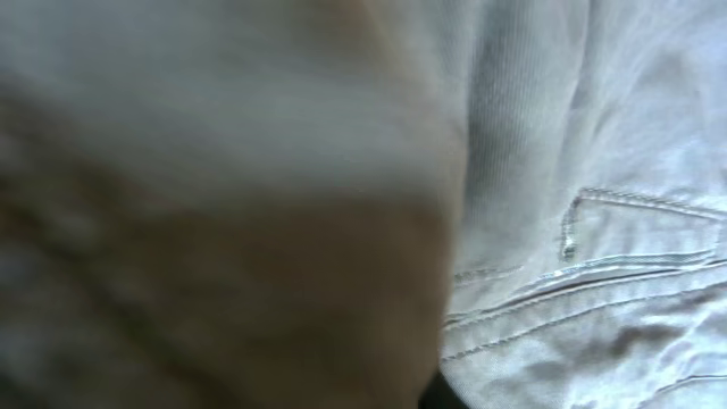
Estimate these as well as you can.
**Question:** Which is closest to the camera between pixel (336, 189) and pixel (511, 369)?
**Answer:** pixel (336, 189)

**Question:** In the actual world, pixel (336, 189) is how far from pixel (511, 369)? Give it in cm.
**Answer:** roughly 10.4 cm

